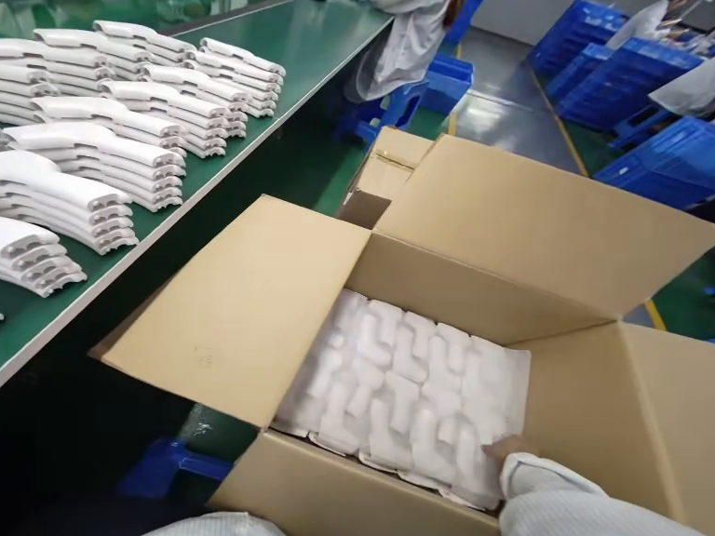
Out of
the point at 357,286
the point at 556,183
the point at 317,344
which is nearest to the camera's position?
the point at 556,183

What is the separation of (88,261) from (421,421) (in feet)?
2.286

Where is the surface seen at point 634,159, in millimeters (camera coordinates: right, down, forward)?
(2053, -1087, 2869)

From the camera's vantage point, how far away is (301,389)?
554 millimetres

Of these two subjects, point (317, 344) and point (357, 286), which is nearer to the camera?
point (317, 344)

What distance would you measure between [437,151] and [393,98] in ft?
5.358

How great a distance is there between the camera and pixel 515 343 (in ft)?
2.649

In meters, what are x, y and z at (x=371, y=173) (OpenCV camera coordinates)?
(0.022, -0.272, 0.679)

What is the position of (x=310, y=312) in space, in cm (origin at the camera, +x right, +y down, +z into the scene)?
(-6.4, 7.9, 37.8)

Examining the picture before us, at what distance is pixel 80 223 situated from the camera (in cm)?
20.9

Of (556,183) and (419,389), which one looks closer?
(556,183)

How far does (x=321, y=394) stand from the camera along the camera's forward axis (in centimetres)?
56.2

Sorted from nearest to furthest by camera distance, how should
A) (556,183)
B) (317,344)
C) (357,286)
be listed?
(556,183), (317,344), (357,286)

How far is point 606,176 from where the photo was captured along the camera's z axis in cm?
289.8

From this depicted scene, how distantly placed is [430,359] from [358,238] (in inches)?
17.46

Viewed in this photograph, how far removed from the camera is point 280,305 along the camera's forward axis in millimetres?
364

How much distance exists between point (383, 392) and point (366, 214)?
50.0 centimetres

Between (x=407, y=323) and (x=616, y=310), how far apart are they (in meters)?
0.372

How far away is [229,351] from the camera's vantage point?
31.4 centimetres

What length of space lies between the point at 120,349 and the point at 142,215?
205mm

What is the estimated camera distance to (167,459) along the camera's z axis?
0.568 m

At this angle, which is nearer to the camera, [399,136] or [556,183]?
[556,183]

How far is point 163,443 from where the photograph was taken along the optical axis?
2.151 feet
